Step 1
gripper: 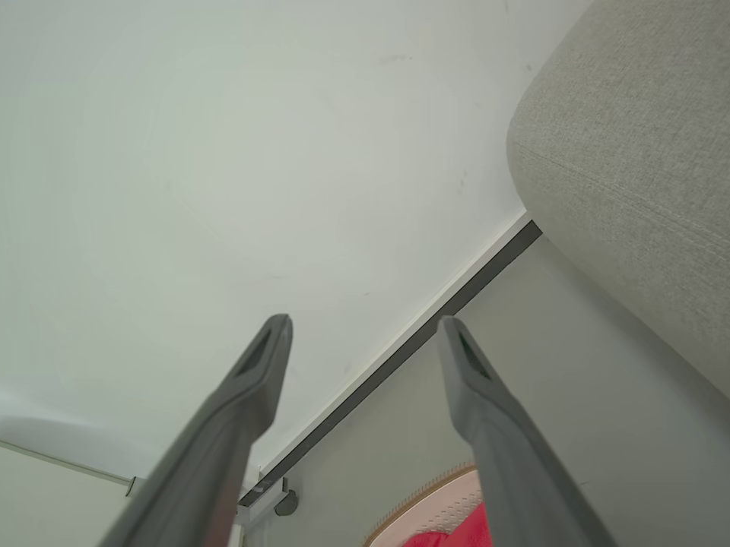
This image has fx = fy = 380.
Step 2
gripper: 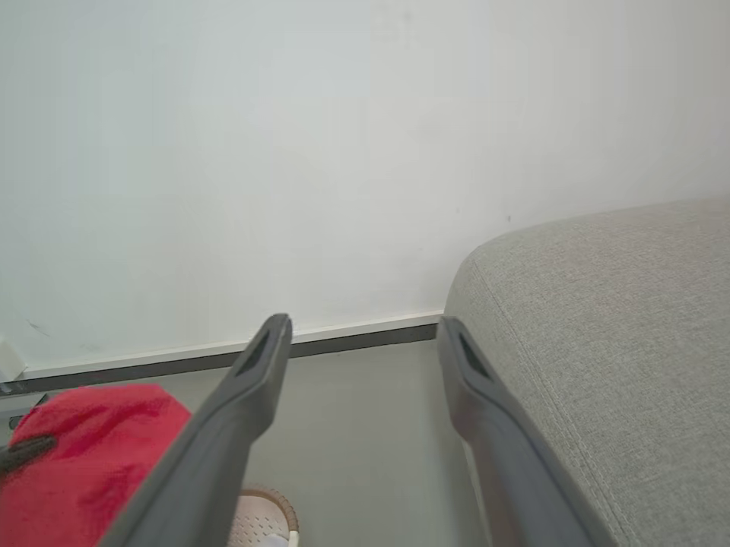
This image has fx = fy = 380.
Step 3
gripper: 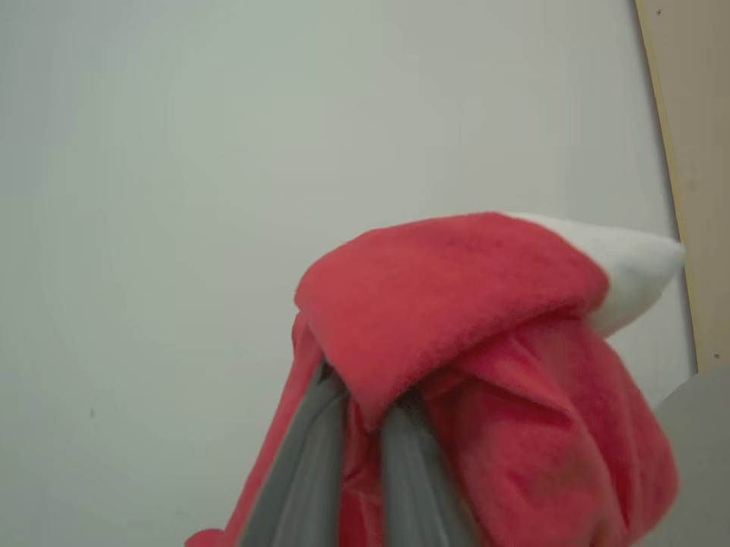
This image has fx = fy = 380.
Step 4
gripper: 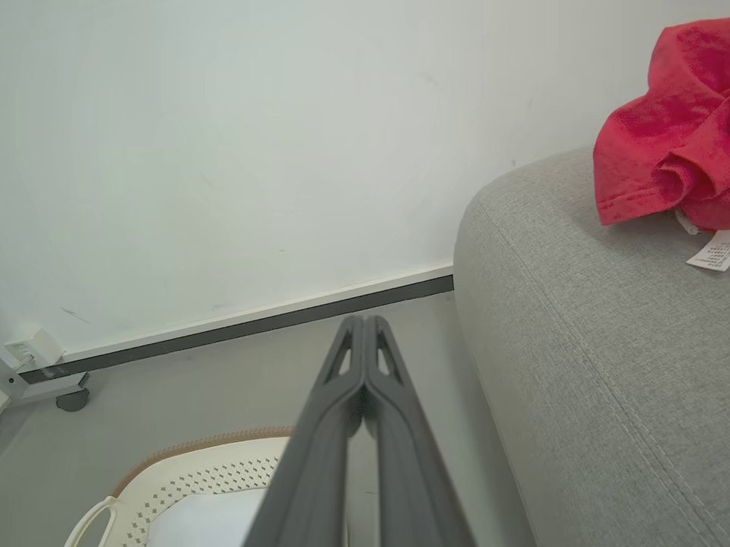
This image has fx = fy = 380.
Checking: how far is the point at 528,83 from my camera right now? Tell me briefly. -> 62.4 centimeters from the camera.
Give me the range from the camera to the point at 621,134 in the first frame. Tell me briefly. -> Estimated at 25.1 centimeters.
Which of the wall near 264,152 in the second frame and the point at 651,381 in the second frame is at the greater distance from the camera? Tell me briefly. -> Looks like the wall near 264,152 in the second frame.
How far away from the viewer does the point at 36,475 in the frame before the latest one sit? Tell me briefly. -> Around 40.7 centimeters.
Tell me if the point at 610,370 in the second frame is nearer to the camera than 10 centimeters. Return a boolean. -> false
